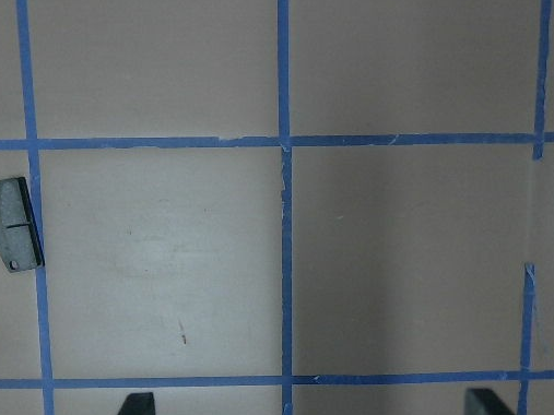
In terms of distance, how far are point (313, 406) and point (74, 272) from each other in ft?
0.89

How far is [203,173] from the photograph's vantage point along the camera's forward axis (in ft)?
1.58

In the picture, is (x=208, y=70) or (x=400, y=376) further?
(x=400, y=376)

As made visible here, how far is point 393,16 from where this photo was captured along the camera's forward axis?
474 millimetres

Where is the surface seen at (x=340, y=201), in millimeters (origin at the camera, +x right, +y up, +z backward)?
(61, 6, -490)

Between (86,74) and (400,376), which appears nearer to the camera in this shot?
(86,74)

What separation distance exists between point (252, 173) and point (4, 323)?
0.939ft

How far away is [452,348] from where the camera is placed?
0.51 metres

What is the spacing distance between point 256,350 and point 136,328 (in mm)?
121

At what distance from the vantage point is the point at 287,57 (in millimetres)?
475

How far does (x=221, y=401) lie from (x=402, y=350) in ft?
0.62

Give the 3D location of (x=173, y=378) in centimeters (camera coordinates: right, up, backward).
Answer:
(-10.4, -17.2, -50.3)

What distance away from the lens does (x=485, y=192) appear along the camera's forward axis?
0.49 m

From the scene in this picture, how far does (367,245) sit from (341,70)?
16.8 centimetres

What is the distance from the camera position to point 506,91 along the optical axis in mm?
484

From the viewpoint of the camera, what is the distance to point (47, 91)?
471 mm

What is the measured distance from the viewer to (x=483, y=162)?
490 mm

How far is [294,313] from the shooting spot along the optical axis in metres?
0.50

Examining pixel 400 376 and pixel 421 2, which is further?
pixel 400 376

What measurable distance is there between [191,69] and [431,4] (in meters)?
0.23

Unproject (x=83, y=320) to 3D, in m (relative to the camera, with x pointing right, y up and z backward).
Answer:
(-0.191, -0.112, -0.494)
